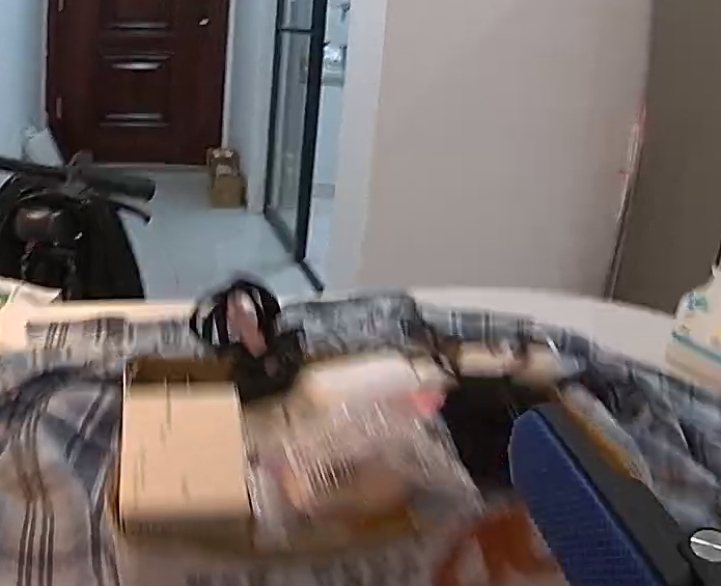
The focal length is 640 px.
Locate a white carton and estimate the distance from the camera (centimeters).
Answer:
(185, 463), 20.1 centimeters

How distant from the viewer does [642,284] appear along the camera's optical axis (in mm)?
1939

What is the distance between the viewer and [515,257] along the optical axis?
1.928m

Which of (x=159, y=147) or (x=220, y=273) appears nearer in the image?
(x=220, y=273)

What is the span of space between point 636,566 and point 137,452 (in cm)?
16.8

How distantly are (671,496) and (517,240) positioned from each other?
1.576 metres

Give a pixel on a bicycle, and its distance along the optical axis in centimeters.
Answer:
(29, 208), 104.9 centimeters

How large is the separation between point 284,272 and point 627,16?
170.6cm

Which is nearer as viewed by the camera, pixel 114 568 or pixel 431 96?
pixel 114 568

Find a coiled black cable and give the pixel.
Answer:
(242, 328)

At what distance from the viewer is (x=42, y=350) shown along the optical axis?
1.513ft

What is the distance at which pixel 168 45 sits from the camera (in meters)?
3.735

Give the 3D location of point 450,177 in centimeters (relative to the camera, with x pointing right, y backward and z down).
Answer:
(25.7, -175.8, -31.5)

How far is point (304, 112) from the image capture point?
104.58 inches

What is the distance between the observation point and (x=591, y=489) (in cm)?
9.0

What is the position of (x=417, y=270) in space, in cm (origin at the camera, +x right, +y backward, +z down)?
(16.5, -183.9, -6.4)

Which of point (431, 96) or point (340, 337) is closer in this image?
point (340, 337)

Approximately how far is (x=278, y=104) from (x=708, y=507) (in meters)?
3.043

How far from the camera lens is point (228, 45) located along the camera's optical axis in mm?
3857

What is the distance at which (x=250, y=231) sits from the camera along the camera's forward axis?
3.161m
